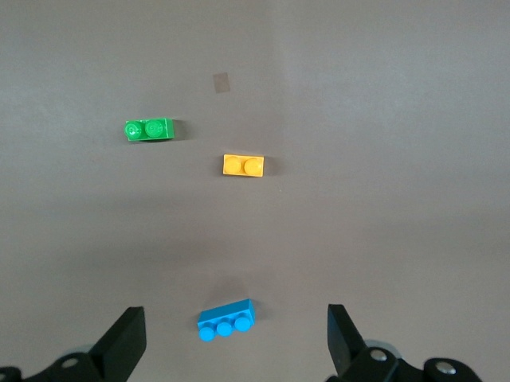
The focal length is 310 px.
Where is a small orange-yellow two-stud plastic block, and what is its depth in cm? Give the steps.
Location: (236, 165)
Edge pixels: (224, 164), (263, 166)
Size in the image = √((263 - 224)² + (166 - 164)²) = 39 px
True size ≈ 6.2 cm
Distance = focal length · true size / size in the image = 310 · 6.2 / 39 = 49.3 cm
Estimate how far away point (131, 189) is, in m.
0.525
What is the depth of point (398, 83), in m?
0.489
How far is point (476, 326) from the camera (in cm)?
57.7
